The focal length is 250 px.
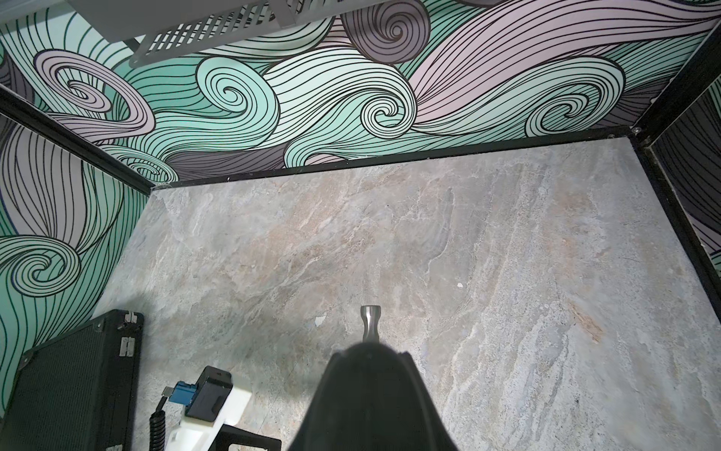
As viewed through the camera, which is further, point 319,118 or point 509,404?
point 319,118

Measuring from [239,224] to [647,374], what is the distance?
728 millimetres

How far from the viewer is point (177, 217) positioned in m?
0.644

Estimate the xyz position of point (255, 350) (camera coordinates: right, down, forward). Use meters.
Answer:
(-0.198, 0.210, 0.449)

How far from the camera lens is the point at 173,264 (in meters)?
0.579

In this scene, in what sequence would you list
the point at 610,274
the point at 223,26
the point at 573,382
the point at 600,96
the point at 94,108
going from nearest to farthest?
the point at 223,26
the point at 573,382
the point at 610,274
the point at 600,96
the point at 94,108

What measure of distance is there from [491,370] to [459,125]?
0.417 m

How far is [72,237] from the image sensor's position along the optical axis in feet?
1.962

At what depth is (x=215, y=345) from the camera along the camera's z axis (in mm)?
470

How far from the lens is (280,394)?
406 mm

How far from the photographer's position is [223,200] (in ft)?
2.070

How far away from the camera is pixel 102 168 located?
25.77 inches

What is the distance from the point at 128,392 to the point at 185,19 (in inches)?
22.51

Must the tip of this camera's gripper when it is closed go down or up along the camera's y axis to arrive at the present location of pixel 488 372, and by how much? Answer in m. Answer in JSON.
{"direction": "down", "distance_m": 0.148}

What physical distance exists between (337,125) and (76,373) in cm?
63.3

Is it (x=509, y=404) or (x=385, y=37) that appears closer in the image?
(x=509, y=404)

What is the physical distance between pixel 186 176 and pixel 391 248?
0.627 metres

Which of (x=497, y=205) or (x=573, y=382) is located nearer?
(x=573, y=382)

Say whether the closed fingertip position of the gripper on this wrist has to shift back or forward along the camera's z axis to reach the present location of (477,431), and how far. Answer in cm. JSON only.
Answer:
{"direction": "forward", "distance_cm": 24.0}

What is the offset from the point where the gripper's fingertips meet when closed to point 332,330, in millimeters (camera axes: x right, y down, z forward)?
(-59, 121, 337)

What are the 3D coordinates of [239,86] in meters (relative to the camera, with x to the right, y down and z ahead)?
(-0.240, -0.241, 0.476)

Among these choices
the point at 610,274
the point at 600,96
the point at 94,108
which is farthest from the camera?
the point at 94,108

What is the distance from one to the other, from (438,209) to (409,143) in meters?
0.168

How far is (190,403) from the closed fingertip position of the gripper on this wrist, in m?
0.234

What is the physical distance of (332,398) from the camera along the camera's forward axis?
83 millimetres

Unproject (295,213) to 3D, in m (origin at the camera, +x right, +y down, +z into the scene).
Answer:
(-0.159, -0.020, 0.563)

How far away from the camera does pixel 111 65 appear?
455 millimetres
